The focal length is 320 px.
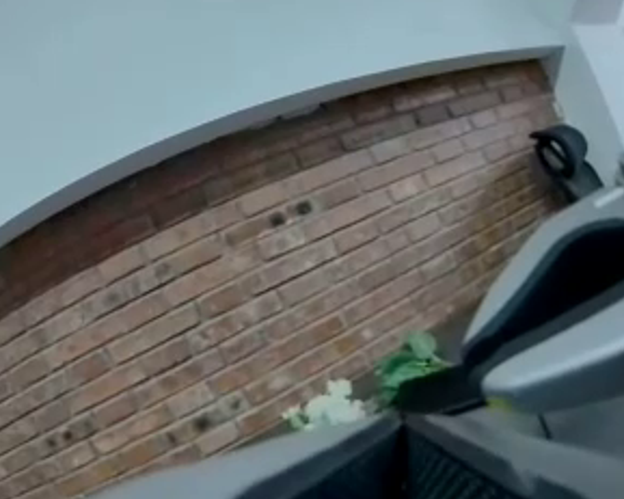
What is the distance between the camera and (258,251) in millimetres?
790

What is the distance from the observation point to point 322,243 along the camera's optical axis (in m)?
0.813

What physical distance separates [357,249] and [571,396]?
750 millimetres

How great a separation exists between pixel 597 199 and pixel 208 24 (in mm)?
815

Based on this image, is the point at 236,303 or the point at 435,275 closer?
the point at 236,303

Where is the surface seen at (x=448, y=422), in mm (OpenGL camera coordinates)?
(43, -58, -94)

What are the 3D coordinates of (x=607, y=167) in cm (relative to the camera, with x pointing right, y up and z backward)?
(103.3, 30.9, -84.8)

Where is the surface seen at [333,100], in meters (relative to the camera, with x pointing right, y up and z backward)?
(0.047, 0.397, -0.830)

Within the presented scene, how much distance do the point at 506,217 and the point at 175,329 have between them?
3.216ft

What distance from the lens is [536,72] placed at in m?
0.947

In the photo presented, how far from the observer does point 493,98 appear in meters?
0.909

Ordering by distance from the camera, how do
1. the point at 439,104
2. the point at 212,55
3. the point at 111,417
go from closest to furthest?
the point at 212,55 < the point at 111,417 < the point at 439,104

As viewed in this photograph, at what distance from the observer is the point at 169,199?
76.3cm

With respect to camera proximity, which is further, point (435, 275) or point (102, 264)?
point (435, 275)

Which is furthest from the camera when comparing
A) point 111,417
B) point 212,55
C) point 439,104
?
point 439,104

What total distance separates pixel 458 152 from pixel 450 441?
37.66 inches

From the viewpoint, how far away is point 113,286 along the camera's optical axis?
2.422 feet

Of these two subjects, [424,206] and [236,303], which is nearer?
[236,303]

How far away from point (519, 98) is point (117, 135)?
1181mm

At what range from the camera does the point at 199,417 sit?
0.751 m

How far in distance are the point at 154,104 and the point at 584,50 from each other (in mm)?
1291

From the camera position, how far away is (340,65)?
2.293 ft

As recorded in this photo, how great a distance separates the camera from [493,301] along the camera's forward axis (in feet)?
0.439
